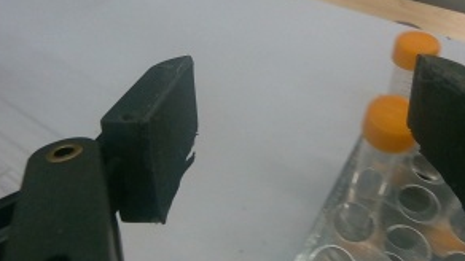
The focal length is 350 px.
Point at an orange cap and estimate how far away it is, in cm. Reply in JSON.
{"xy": [387, 134], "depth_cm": 12.4}
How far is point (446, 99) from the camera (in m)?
0.085
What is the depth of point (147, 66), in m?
0.345
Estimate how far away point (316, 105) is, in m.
0.309
